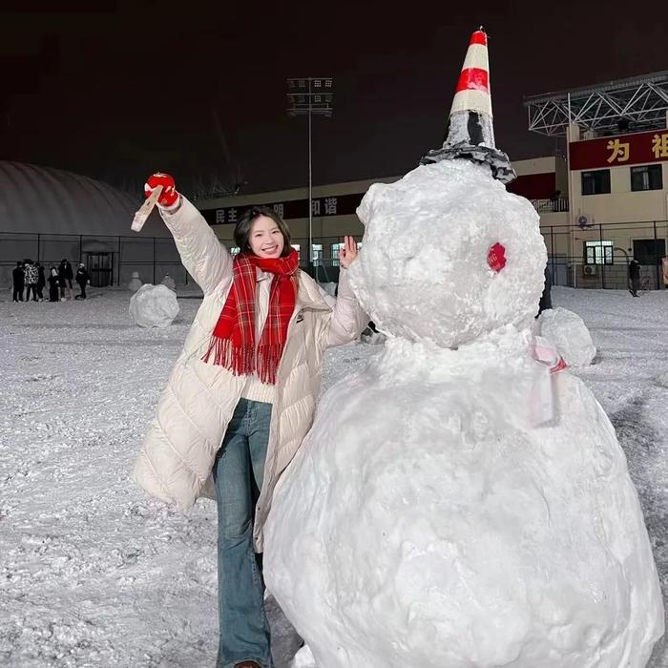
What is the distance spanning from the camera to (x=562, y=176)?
2702 cm

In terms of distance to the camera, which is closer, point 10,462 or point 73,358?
point 10,462

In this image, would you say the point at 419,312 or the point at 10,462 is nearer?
the point at 419,312

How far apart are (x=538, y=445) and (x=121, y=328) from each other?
11.7m

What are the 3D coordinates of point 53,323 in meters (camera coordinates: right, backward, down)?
(-6.01, -13.07, -0.22)

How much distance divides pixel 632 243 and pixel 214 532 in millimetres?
24942

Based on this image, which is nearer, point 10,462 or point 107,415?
point 10,462

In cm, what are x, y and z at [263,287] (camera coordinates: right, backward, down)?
(-26, -227, -17)

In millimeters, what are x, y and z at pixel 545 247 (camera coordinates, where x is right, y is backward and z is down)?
(614, -1769, -251)

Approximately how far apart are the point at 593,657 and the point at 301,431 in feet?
3.71

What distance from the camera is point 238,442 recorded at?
2238mm

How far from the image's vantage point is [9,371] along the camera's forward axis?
7.75 metres

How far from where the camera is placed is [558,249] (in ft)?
85.9

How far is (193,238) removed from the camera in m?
2.20

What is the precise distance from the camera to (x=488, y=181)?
1.79m

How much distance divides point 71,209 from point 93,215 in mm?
1093

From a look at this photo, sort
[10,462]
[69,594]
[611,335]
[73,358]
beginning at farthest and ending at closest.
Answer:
[611,335] > [73,358] > [10,462] > [69,594]

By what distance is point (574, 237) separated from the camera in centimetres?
2547

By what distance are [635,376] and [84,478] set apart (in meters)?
6.04

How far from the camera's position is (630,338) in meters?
10.3

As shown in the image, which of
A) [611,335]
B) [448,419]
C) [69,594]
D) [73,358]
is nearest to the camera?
[448,419]

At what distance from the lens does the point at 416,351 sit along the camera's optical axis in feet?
5.55

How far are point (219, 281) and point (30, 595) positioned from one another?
5.76ft
